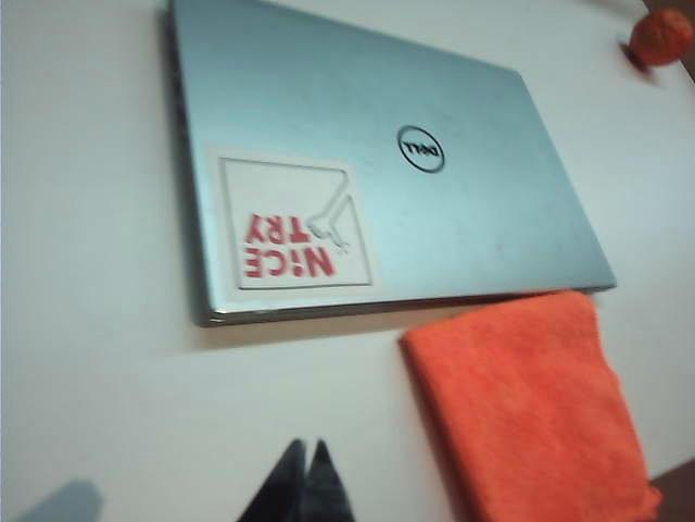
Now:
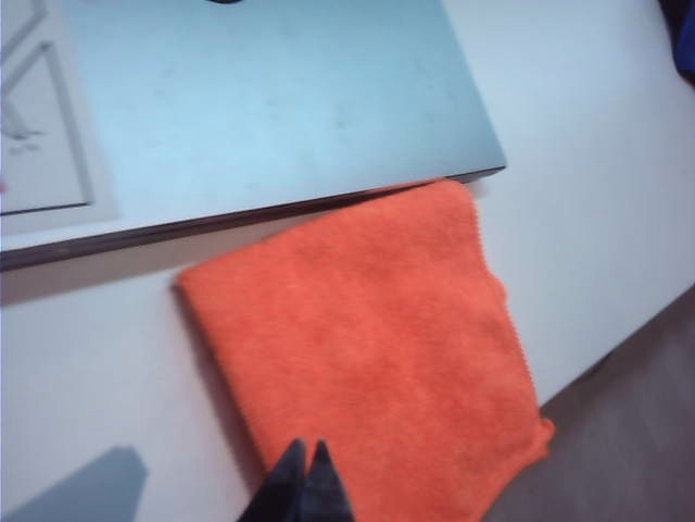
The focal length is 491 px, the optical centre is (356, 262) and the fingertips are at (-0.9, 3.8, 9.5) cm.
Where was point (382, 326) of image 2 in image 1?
[528, 388]
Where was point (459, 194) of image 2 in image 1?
[583, 302]
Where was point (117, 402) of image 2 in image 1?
[367, 413]
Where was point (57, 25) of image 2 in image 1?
[354, 186]
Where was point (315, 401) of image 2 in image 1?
[487, 429]
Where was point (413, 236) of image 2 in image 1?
[549, 328]
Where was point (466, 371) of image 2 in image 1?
[590, 433]
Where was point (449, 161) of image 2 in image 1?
[573, 277]
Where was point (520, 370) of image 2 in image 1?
[632, 442]
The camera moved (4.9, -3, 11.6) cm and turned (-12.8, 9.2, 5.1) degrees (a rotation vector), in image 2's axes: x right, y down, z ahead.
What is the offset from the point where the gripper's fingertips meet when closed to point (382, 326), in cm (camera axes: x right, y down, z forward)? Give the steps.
In image 1: (528, 388)
Lens distortion: small
With the camera's turn undone = (528, 388) rotated by (12.8, -9.2, -5.1) degrees = (445, 262)
Disparity in y = 262 − 326 = -64 px
Pixels from centre = 262 − 262 = 0 px
Depth = (focal length × move down − pixels from centre × move ahead) ÷ disparity = (491 × (-3) − 0 × 11.6) ÷ (-64) = (-1473 − 0) ÷ (-64) = -1473 ÷ (-64) = 23.0 cm
Right of the camera = (x − centre x) × depth ÷ focal length = (382 − 356) × 23.0 ÷ 491 = 1.2 cm
Down from the camera = (y − centre y) × depth ÷ focal length = (326 − 262) × 23.0 ÷ 491 = 3.0 cm
Offset = (right, down, depth) − fingertips = (1.2, 3.0, 23.0) − (-0.9, 3.8, 9.5) = (2.1, -0.8, 13.5) cm
If I closed now, would that point be between the fingertips? no
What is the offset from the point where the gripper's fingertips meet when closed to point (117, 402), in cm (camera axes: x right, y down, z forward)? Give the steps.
In image 1: (367, 413)
Lens distortion: small
With the camera's turn undone = (367, 413) rotated by (12.8, -9.2, -5.1) degrees = (297, 301)
Disparity in x = 297 − 117 = 180 px
Pixels from centre = 297 − 356 = -59 px
Depth = (focal length × move right − pixels from centre × move ahead) ÷ disparity = (491 × 4.9 − (-59) × 11.6) ÷ 180 = (2405.9 − (-684.4)) ÷ 180 = 3090.3 ÷ 180 = 17.2 cm
Right of the camera = (x − centre x) × depth ÷ focal length = (117 − 356) × 17.2 ÷ 491 = -8.4 cm
Down from the camera = (y − centre y) × depth ÷ focal length = (402 − 262) × 17.2 ÷ 491 = 4.9 cm
Offset = (right, down, depth) − fingertips = (-8.4, 4.9, 17.2) − (-0.9, 3.8, 9.5) = (-7.5, 1.1, 7.7) cm
If I closed now, would that point be between the fingertips? no
